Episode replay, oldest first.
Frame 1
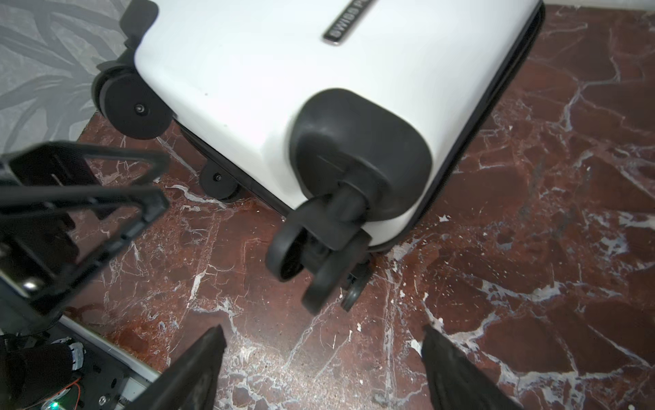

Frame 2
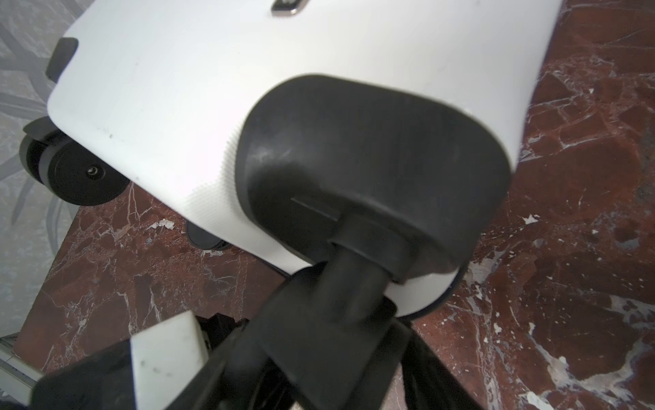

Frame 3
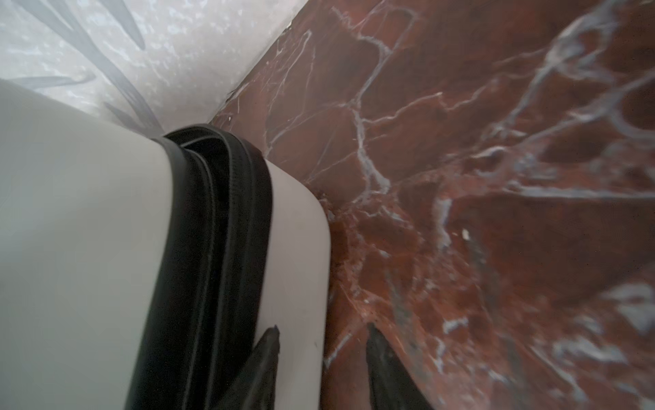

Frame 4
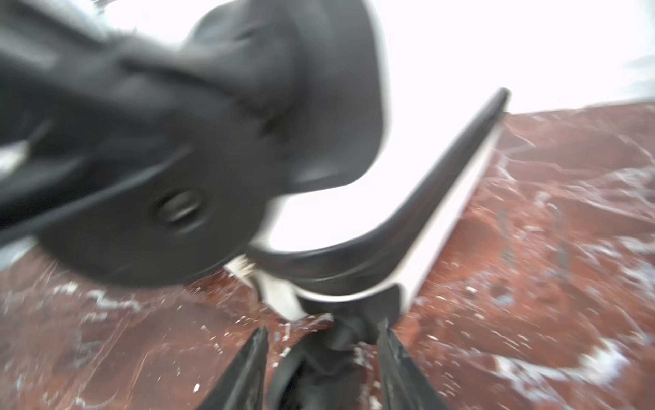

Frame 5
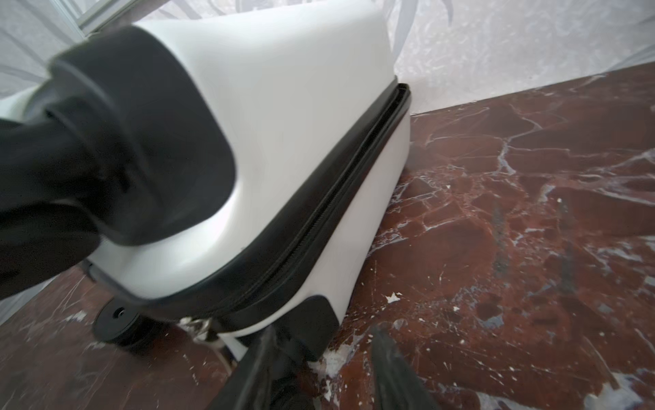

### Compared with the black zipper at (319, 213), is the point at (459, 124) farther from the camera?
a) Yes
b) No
a

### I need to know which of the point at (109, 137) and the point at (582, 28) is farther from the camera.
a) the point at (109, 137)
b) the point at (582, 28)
b

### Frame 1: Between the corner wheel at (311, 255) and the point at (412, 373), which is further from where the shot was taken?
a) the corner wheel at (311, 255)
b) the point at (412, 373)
b

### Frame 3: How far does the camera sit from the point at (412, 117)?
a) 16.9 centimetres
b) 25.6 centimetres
a

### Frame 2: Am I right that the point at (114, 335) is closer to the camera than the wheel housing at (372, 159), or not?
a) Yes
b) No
b

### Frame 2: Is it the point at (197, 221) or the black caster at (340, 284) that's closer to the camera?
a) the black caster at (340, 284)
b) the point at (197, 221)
a

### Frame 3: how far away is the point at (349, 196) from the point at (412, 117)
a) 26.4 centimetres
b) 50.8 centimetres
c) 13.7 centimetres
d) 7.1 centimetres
d

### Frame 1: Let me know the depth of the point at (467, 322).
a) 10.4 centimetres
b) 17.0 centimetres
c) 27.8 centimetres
c

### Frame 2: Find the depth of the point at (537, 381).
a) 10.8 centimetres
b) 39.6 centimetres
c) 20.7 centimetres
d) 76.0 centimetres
c

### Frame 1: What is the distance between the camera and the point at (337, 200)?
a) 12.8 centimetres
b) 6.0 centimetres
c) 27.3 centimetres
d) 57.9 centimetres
a

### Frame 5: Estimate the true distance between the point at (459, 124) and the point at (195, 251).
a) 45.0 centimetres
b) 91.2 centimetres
a

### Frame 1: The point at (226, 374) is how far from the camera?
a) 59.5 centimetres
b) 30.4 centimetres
b

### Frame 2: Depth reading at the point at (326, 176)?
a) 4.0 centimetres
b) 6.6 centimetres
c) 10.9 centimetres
b

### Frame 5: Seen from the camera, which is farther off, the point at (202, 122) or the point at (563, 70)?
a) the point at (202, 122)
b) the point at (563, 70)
b

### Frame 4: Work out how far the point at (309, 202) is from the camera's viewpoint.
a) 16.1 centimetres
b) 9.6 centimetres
b

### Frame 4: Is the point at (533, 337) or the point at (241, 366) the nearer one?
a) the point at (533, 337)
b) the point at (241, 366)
b

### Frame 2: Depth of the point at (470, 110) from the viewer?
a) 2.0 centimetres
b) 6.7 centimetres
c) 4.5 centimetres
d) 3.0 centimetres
b

